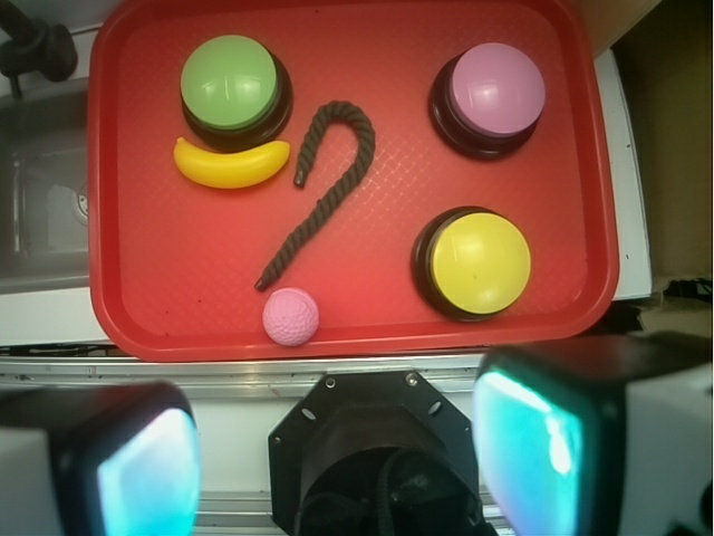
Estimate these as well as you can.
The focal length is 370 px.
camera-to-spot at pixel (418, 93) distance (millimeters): 298
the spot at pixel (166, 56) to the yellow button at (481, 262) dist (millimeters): 301
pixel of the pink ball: (291, 315)
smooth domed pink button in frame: Yes.
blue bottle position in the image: Not visible.
